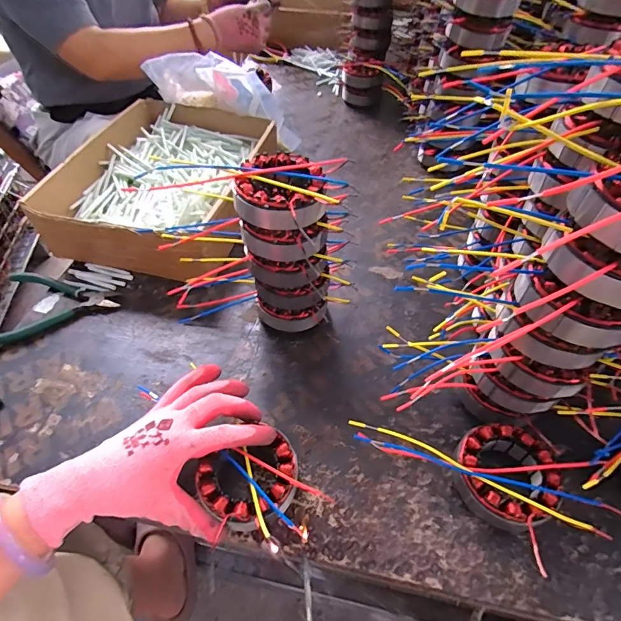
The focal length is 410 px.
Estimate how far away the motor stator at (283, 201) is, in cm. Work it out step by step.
Endpoints: (233, 191), (324, 191)
Physical size ≈ 8.4 cm
Size in pixels = 324 - 233 = 91 px
Depth = focal length · physical size / size in pixels = 410 · 8.4 / 91 = 37.8 cm
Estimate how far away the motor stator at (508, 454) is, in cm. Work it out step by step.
Endpoints: (506, 424), (507, 531)
Physical size ≈ 9.7 cm
Size in pixels = √((507 - 506)² + (531 - 424)²) = 107 px
Depth = focal length · physical size / size in pixels = 410 · 9.7 / 107 = 37.2 cm
